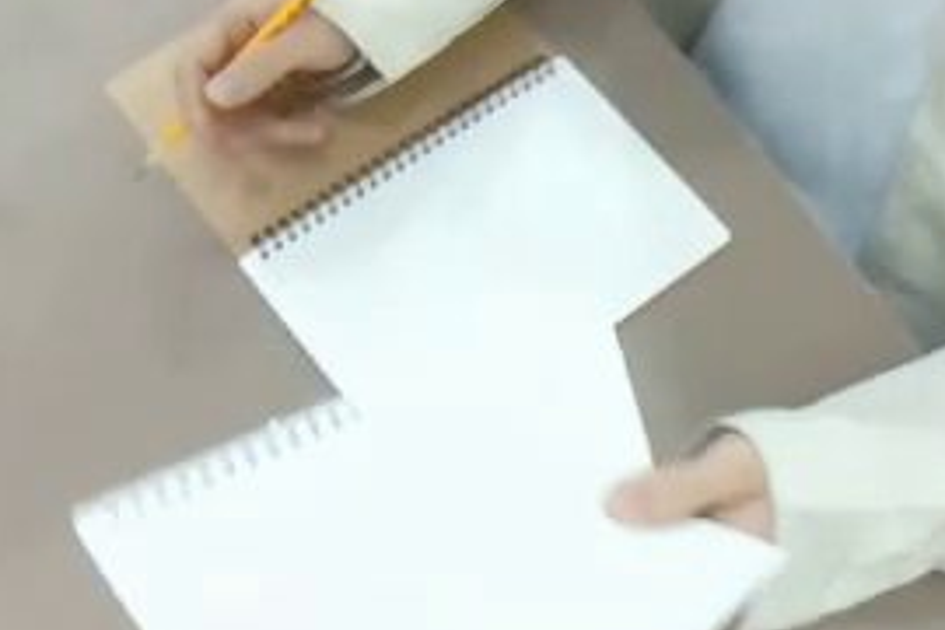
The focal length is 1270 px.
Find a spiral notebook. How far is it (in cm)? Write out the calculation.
Pixel: (491, 176)
Endpoints: (263, 292), (634, 136)
Apparent span = √((634 - 263)² + (292 - 136)²) = 402 px
Physical span ≈ 20.9 cm
Distance from the camera = focal length × physical span / apparent span = 1270 × 20.9 / 402 = 66.0 cm
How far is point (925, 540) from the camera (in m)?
0.529
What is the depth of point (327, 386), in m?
0.593
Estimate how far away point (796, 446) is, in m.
0.498
